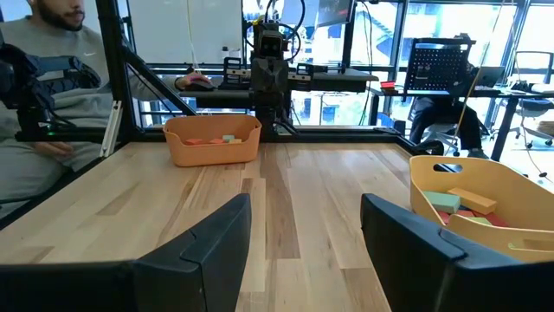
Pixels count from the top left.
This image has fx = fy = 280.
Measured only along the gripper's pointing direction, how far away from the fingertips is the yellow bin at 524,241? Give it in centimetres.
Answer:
Around 13.5 centimetres forward.
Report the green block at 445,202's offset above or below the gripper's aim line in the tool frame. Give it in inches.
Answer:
Move 6.1 inches down.
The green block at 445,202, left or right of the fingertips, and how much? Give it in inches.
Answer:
Best guess: 9.1 inches right.
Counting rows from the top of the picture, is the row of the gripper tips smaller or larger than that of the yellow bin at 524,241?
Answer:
The row number is smaller for the gripper tips.
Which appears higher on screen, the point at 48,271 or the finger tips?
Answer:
In the picture, the finger tips appear higher than the point at 48,271.
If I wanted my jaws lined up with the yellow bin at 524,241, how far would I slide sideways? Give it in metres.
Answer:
Just about 0.229 metres right.
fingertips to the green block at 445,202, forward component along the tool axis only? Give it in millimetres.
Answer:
That'd be 273 millimetres.
